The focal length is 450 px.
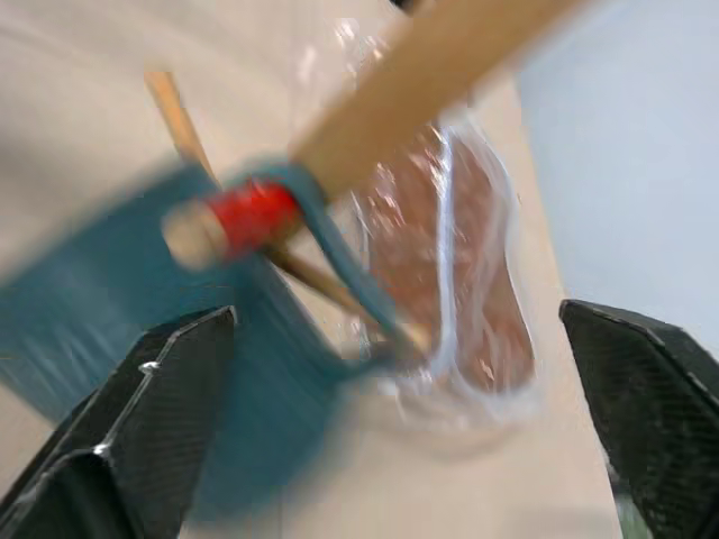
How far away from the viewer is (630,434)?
7.5cm

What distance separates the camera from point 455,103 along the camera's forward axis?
0.10 meters

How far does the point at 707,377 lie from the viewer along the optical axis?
6.2 cm

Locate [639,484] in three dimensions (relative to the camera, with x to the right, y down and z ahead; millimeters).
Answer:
(47, 35, 72)

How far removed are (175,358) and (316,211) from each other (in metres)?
0.05

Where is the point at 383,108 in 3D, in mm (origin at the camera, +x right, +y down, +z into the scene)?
(7, -37, 102)

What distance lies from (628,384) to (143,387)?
0.08 meters

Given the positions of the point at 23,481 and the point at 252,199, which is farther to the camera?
the point at 252,199

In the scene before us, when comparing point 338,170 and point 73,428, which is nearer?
point 73,428

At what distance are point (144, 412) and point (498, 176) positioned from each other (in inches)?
12.68

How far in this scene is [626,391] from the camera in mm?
75

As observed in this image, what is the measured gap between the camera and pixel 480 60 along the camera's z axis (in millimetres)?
90

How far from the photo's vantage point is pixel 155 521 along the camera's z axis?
64mm

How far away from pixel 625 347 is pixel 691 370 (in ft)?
0.04

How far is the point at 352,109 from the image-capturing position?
10.4 centimetres

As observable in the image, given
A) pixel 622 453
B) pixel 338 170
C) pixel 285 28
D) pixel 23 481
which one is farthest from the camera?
pixel 285 28

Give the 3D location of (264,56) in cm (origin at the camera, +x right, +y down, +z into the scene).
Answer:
(-7.8, -18.6, 38.5)

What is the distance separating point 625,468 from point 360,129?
0.09 meters

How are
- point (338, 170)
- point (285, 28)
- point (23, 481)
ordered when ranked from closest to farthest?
point (23, 481), point (338, 170), point (285, 28)

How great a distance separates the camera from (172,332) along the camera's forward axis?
0.08 metres

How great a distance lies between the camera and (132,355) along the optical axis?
0.07 m

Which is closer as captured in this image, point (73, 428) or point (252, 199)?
point (73, 428)

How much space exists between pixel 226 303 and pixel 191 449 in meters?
0.04
